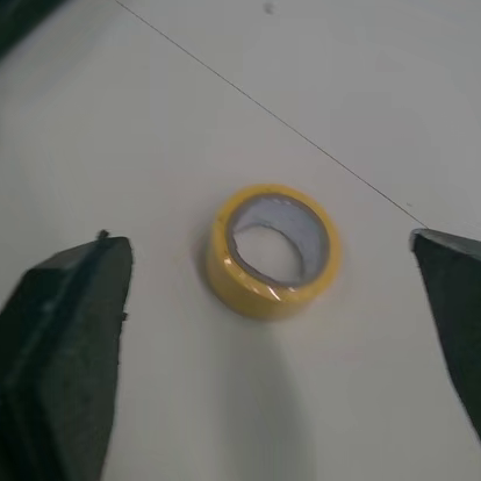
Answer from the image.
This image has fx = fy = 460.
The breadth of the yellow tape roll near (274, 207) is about 4.9 centimeters.
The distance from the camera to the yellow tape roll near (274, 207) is 16.6 centimeters.
